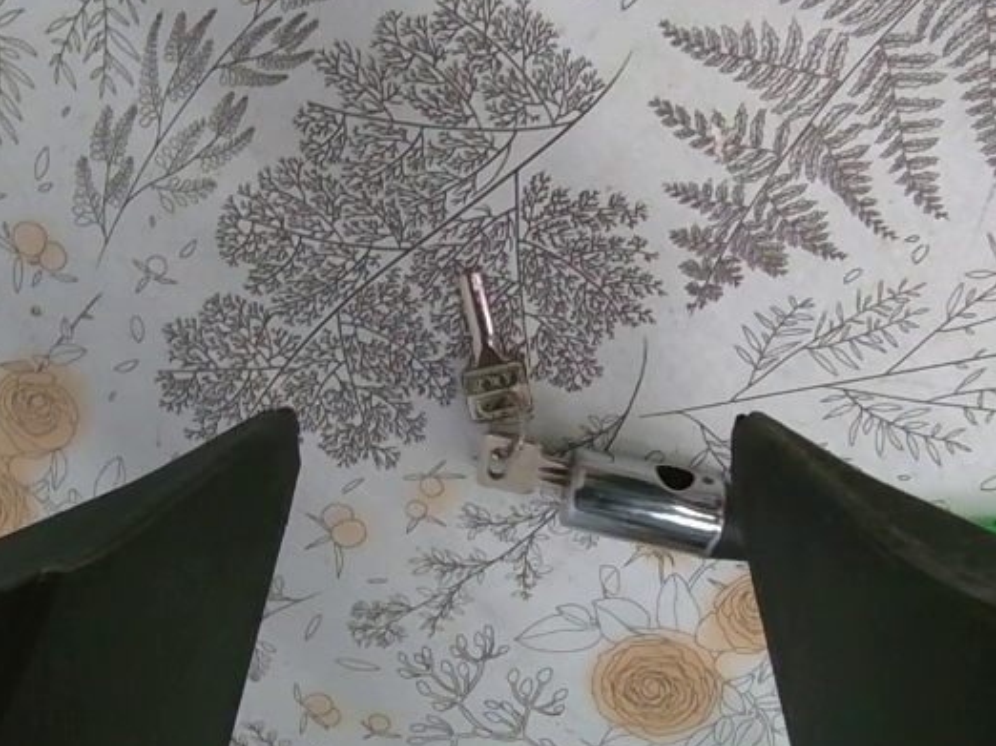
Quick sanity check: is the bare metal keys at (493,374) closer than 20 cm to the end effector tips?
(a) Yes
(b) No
a
